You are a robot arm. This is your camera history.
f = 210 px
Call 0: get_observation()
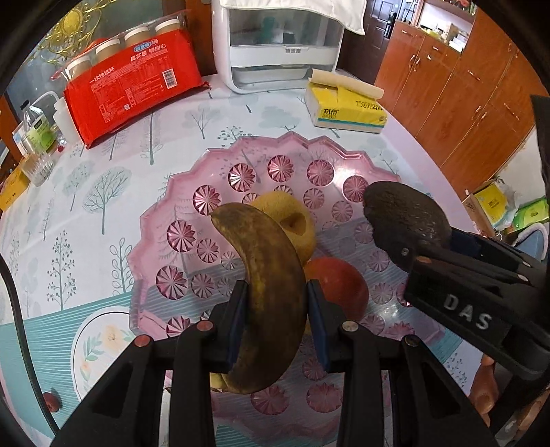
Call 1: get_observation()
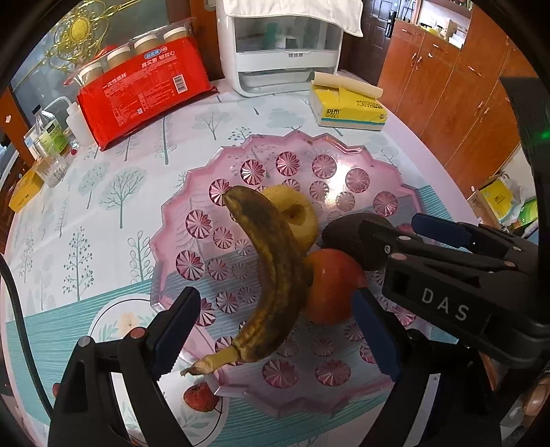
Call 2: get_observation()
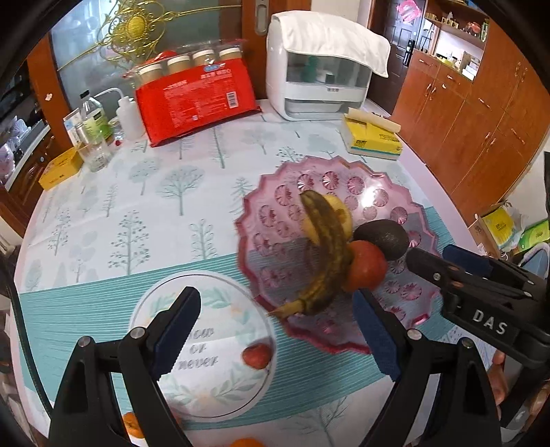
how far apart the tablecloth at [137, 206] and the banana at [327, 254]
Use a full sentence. The real-world distance between the tablecloth at [137, 206] and the banana at [327, 254] is approximately 33.0 cm.
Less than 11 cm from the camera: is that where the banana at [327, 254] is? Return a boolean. False
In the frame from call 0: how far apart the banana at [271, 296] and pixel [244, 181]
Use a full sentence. The distance separating the banana at [271, 296] and pixel [244, 181] is roughly 13.8 cm.
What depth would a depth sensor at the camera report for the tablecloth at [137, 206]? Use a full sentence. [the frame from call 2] The tablecloth at [137, 206] sits 32.7 cm from the camera.
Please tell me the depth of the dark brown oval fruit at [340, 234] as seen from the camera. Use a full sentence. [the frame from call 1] The dark brown oval fruit at [340, 234] appears at a camera distance of 19.2 cm.
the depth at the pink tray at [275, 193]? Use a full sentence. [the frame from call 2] The depth of the pink tray at [275, 193] is 28.5 cm.
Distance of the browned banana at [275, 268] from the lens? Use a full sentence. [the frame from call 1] The distance between the lens and the browned banana at [275, 268] is 14.6 cm.
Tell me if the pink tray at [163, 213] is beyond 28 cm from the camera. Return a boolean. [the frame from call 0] False
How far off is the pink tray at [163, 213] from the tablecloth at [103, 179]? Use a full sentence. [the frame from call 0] Measured point to point, the tablecloth at [103, 179] and the pink tray at [163, 213] are 21.6 cm apart.
